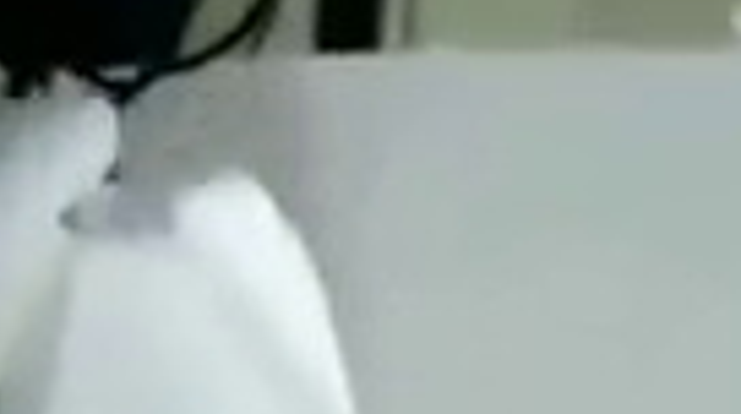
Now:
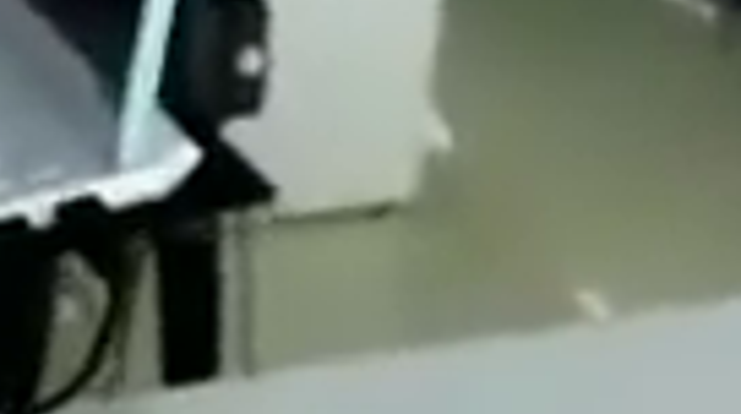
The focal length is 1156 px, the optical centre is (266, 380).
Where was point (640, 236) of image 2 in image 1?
out of view
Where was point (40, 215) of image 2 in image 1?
out of view
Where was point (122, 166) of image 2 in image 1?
out of view
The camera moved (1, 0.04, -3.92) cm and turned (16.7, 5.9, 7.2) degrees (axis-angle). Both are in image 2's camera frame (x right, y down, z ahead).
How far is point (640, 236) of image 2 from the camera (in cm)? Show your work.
Same point in image 1: out of view, so can't triangulate
Depth ≈ 212.5 cm
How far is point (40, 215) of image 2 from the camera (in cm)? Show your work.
Same point in image 1: out of view, so can't triangulate
Depth ≈ 34.1 cm
